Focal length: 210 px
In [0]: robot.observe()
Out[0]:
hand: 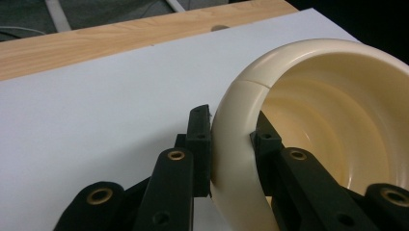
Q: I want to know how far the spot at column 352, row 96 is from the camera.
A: Roughly 12.8 centimetres.
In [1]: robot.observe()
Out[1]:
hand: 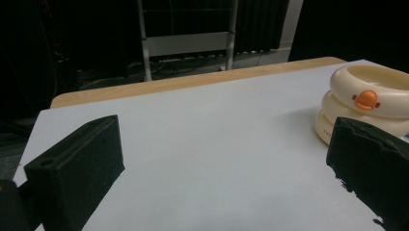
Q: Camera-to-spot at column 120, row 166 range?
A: Roughly 8.6 centimetres.
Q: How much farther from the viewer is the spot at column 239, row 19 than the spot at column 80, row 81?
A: Roughly 40.5 centimetres.
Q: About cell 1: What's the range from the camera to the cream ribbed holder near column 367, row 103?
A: Roughly 22.9 centimetres.
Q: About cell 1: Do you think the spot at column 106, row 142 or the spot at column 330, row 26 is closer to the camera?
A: The spot at column 106, row 142.
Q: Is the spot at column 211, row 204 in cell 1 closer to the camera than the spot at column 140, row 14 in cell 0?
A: Yes.
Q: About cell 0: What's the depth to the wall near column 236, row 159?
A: Roughly 7.8 centimetres.
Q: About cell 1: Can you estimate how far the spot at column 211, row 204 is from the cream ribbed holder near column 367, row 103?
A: Roughly 20.2 centimetres.
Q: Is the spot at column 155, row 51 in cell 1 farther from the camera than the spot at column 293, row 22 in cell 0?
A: Yes.
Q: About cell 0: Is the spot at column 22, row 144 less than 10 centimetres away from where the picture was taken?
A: No.
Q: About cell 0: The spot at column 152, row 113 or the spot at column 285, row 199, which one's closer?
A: The spot at column 285, row 199.
